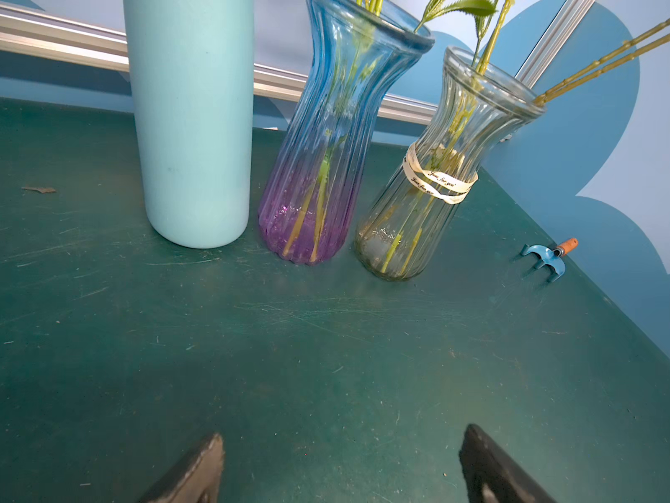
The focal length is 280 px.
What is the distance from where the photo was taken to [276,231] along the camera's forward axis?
0.290 meters

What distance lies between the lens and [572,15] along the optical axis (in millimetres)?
545

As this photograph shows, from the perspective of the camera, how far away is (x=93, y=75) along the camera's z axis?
35.3 cm

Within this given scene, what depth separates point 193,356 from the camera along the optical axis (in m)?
0.223

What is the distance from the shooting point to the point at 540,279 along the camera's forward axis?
47.6cm

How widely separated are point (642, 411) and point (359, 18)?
1.842 ft

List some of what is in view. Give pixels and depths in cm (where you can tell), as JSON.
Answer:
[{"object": "green table", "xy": [76, 347], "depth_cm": 20.2}, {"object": "pale blue opaque vase", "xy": [192, 130], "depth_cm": 20.6}, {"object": "blue-to-purple glass vase", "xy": [327, 153]}]

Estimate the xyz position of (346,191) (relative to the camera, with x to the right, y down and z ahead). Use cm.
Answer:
(1.1, -5.2, 27.1)

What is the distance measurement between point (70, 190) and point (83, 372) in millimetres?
175

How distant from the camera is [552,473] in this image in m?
0.263

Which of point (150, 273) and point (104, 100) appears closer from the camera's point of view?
point (150, 273)

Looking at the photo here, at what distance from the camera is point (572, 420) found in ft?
1.026

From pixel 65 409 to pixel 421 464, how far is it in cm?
26.4

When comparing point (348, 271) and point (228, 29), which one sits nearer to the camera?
point (228, 29)

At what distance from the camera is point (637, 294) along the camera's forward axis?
505mm

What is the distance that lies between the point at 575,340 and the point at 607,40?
512 mm

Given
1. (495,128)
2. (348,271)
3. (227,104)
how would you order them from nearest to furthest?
(227,104) → (495,128) → (348,271)

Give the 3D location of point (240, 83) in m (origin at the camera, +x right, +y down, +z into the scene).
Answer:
(-0.065, -0.109, 0.205)
